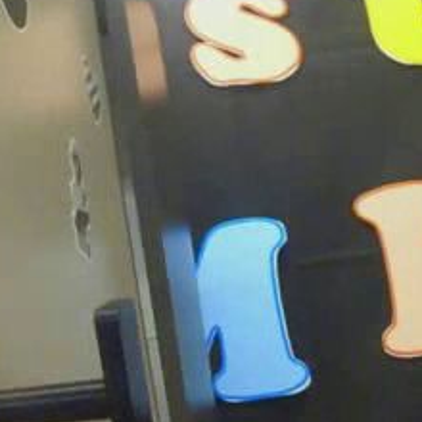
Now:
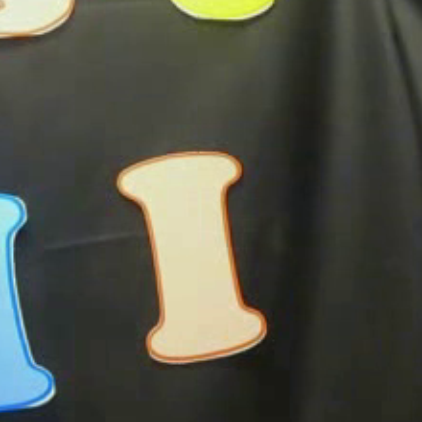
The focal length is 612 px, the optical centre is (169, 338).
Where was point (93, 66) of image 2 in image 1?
[323, 107]
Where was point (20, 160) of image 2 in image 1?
[273, 188]
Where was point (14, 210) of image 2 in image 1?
[275, 231]
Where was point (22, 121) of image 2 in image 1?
[271, 155]
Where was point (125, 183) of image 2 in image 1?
[361, 207]
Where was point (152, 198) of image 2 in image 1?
[383, 220]
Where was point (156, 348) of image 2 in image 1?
[390, 345]
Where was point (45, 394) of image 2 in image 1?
[302, 383]
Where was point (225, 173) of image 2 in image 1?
out of view
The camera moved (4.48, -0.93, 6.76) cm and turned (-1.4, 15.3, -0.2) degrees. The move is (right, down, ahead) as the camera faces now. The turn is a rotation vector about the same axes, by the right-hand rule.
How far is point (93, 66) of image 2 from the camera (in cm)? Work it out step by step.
Same point in image 1: (323, 107)
Lens distortion: too large to triangulate
Depth: about 29.5 cm
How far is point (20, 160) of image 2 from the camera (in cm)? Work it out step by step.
Same point in image 1: (273, 188)
Lens distortion: too large to triangulate
Depth: about 29.2 cm
